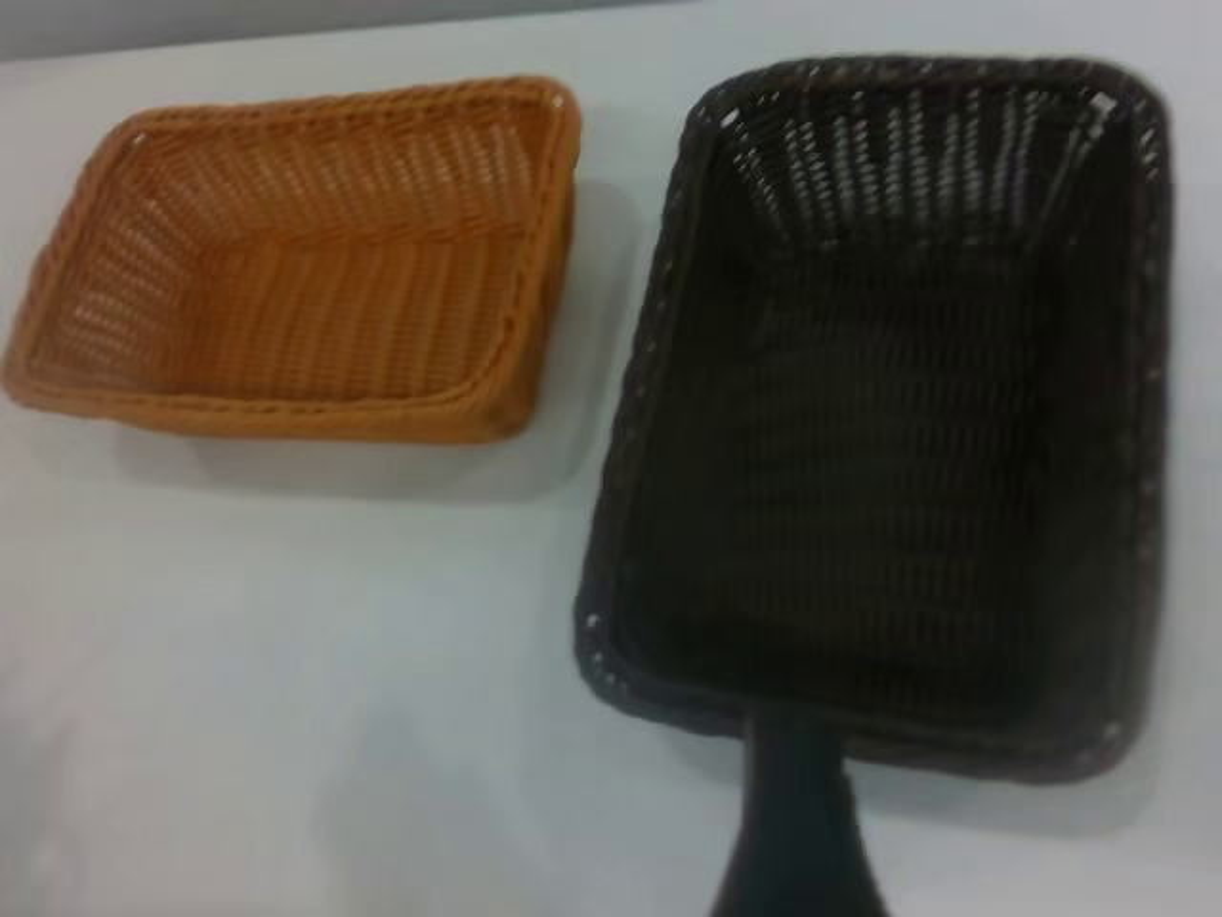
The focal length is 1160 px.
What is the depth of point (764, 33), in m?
0.683
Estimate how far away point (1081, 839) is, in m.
0.445
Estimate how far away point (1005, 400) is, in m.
0.523
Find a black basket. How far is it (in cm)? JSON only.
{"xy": [898, 384], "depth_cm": 54.0}
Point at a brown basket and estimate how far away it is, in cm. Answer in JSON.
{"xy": [304, 268], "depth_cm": 69.9}
